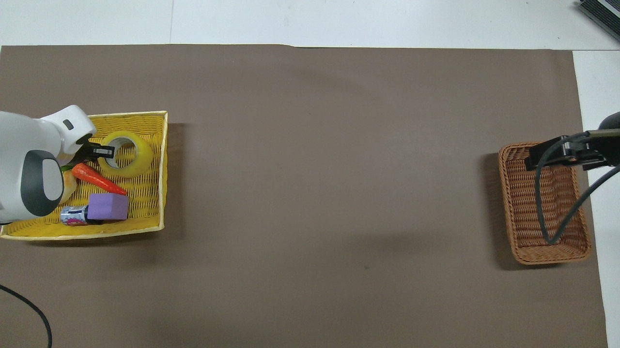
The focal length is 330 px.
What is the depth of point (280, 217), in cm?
86.1
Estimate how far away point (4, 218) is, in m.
0.529
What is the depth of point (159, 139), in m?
0.872
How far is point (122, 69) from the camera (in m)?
0.923
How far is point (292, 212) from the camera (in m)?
0.865
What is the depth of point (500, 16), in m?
0.960
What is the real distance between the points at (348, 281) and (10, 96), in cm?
103.2
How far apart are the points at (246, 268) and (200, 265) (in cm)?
11.6
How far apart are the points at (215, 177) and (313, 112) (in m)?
0.315
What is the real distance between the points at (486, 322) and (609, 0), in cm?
91.4
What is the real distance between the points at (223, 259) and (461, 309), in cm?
61.7
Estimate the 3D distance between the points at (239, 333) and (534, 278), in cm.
76.1
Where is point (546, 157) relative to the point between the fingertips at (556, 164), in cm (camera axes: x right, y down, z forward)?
-7.0, -0.7, -7.7
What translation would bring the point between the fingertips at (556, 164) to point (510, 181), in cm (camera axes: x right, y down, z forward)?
12.1, 3.3, 31.8
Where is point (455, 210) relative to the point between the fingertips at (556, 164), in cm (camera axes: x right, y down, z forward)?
-0.7, 11.3, 34.8
